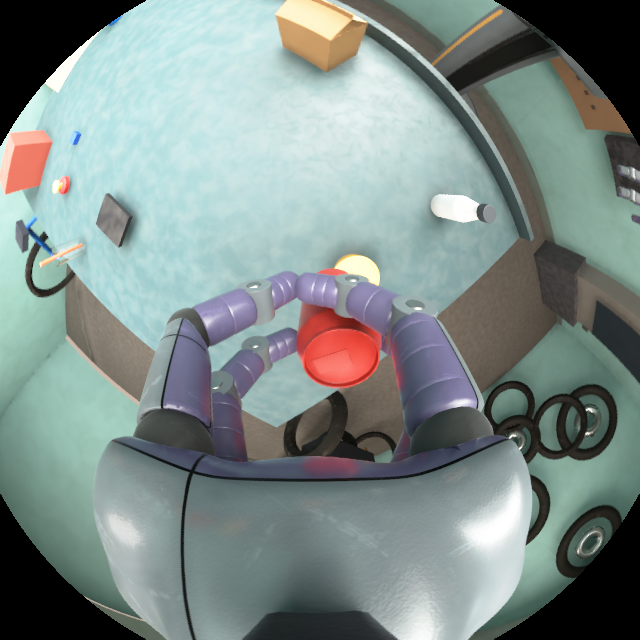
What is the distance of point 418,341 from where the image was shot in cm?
6.6

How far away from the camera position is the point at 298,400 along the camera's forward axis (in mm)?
736

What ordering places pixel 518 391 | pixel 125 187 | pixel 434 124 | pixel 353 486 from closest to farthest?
1. pixel 353 486
2. pixel 434 124
3. pixel 125 187
4. pixel 518 391

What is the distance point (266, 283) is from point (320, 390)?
0.650 meters

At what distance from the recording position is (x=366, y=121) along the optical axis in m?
0.324

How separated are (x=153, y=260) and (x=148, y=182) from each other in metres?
0.215

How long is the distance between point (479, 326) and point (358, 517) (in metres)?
2.167

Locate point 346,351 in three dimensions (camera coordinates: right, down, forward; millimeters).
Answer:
(16, 20, 135)

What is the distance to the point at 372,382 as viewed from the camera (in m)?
1.906

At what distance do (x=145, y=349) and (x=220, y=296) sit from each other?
2.334 m

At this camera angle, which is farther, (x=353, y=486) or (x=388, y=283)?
(x=388, y=283)

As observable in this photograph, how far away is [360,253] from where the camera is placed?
0.483 m

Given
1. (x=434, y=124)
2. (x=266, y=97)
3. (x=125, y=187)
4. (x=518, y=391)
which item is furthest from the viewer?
(x=518, y=391)

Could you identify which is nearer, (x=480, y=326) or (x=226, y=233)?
(x=226, y=233)

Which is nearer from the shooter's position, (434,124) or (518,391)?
(434,124)

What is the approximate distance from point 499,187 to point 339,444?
1756 mm

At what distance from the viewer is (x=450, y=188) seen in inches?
15.49

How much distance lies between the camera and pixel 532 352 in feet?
6.003

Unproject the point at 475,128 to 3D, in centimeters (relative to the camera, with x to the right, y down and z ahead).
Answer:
(36.0, -44.3, 27.3)

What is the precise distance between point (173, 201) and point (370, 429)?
2690mm

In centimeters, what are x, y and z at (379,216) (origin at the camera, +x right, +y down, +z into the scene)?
(13.2, -23.0, 43.8)

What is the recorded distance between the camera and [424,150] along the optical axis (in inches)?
13.83

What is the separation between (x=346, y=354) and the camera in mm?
136
